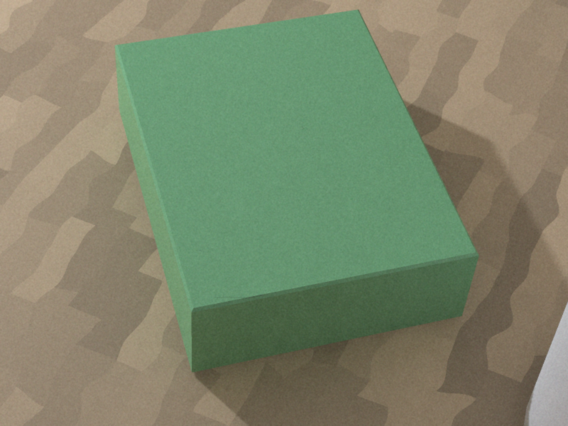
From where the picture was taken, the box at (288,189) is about 0.36 metres away.
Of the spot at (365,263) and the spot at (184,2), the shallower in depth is the spot at (365,263).
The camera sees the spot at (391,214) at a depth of 0.35 metres.
